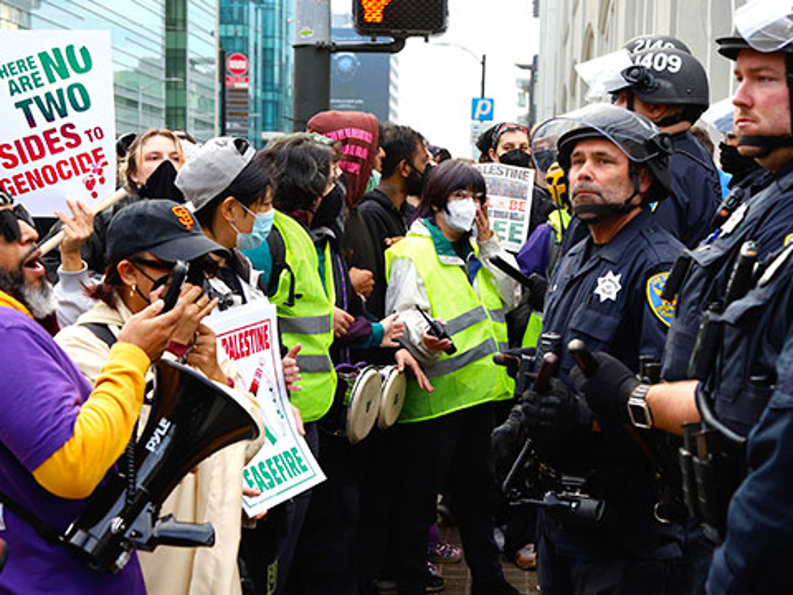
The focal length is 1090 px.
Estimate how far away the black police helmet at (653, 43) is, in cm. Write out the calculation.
Edge pixels: (623, 47), (689, 47)
Physical size: about 29.0 cm
Size in pixels = 689 - 623 = 66 px
Depth = focal length * physical size / size in pixels = 1090 * 29.0 / 66 = 478.9 cm
